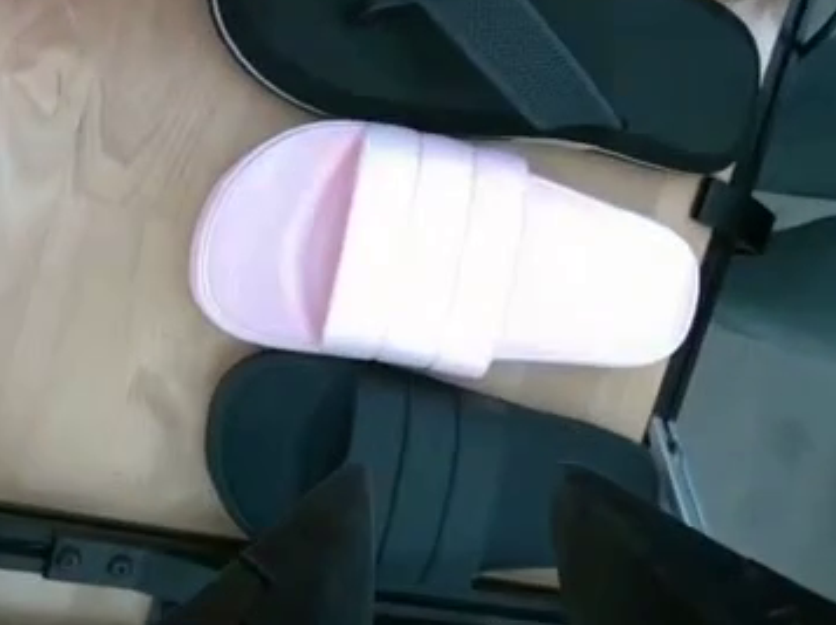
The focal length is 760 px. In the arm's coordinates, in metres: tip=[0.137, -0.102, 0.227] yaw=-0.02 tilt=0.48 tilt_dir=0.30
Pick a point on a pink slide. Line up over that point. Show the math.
Pink slide: pixel (446, 256)
Going straight down, the gripper lands at: (171, 300)
Error right in the image ≈ 0.099 m
Error up in the image ≈ 0.019 m
Image right, in the arm's axes = (cos(yaw), sin(yaw)) = (cos(-0.02), sin(-0.02)) = (1.000, -0.020)
Image up, in the arm's axes = (-sin(yaw), cos(yaw)) = (0.020, 1.000)
Move = error right * image right + error up * image up = 0.099 * (1.000, -0.020) + 0.019 * (0.020, 1.000) = (0.099, 0.017) m
Goal = tip + move = (0.137, -0.102) + (0.099, 0.017) = (0.236, -0.085) m
Length of the move = sqrt(0.099^2 + 0.017^2) = 0.100 m
Lined up before the move (within 0.02 m)? 0.100 >= 0.02, so no
